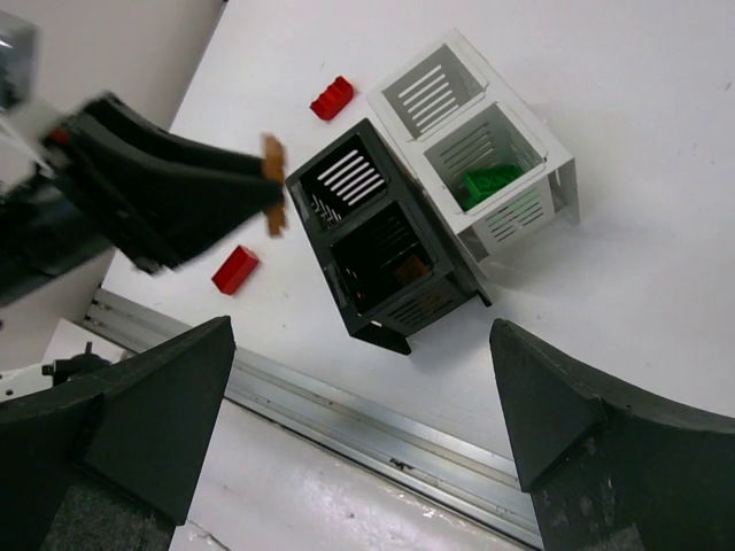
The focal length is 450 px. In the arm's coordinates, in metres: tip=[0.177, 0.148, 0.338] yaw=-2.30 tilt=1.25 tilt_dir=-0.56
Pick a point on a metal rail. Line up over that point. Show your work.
Metal rail: pixel (345, 408)
Going straight down, the gripper lands at: (528, 397)
Error right in the picture ≈ -0.201 m
Error up in the picture ≈ -0.006 m
Picture right, in the arm's axes = (cos(yaw), sin(yaw)) = (cos(-2.30), sin(-2.30)) = (-0.666, -0.746)
Picture up, in the arm's axes = (-sin(yaw), cos(yaw)) = (0.746, -0.666)
Move = error right × picture right + error up × picture up = -0.201 × (-0.666, -0.746) + (-0.006) × (0.746, -0.666) = (0.129, 0.154) m
New position = tip + move = (0.177, 0.148) + (0.129, 0.154) = (0.306, 0.302) m
Length of the move = √(0.129² + 0.154²) = 0.201 m
Lined up before moving (within 0.02 m)? 0.201 ≥ 0.02, so no
